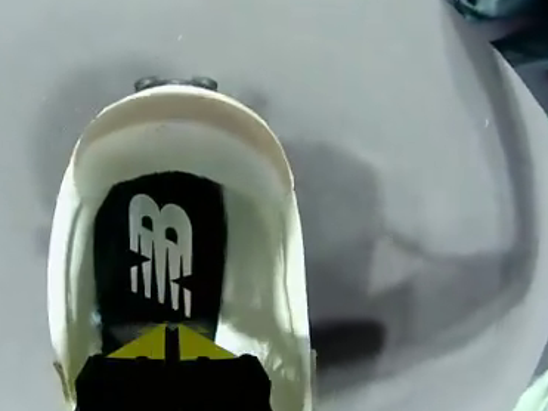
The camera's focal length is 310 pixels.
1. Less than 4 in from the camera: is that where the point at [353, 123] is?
no
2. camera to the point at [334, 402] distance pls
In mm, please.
223 mm
